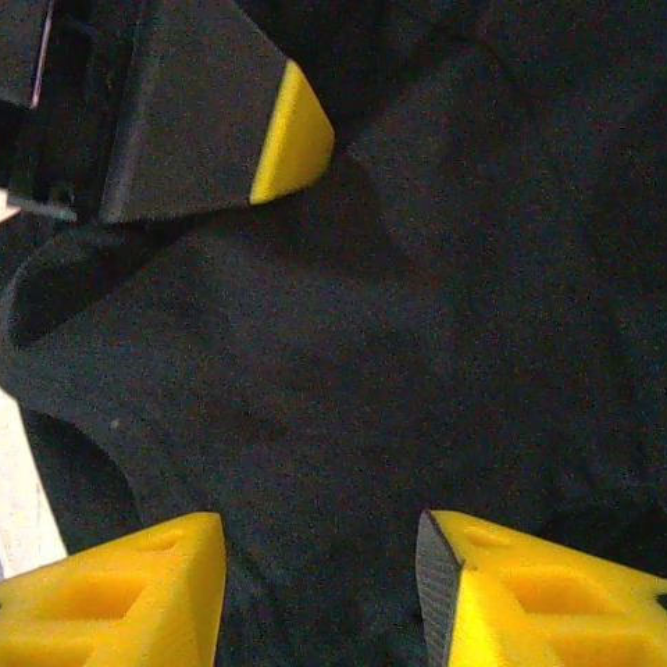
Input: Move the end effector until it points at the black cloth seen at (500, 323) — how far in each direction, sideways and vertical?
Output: 47 millimeters right, 13 millimeters up.
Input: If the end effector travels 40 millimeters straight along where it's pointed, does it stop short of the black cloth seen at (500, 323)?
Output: Yep.
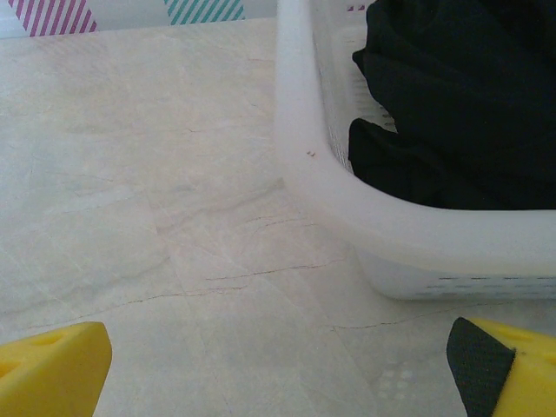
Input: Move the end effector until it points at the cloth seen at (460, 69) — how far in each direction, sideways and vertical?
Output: 82 millimeters right, 62 millimeters up.
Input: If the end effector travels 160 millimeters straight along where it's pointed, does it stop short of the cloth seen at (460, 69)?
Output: Nope.
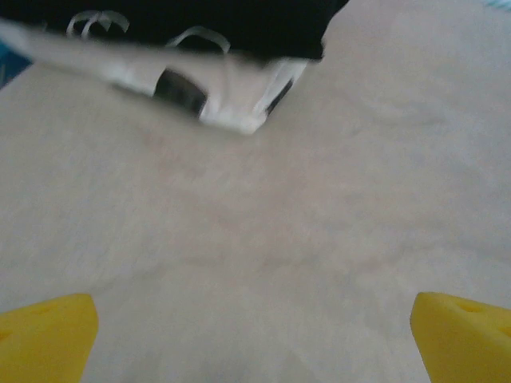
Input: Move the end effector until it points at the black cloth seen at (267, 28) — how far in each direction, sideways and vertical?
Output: 10 millimeters right, 79 millimeters up.
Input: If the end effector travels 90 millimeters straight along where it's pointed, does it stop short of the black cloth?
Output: Yep.
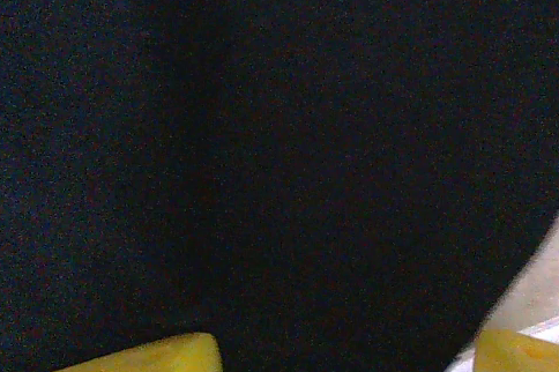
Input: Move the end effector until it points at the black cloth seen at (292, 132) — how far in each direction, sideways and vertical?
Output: 8 millimeters left, 47 millimeters up.
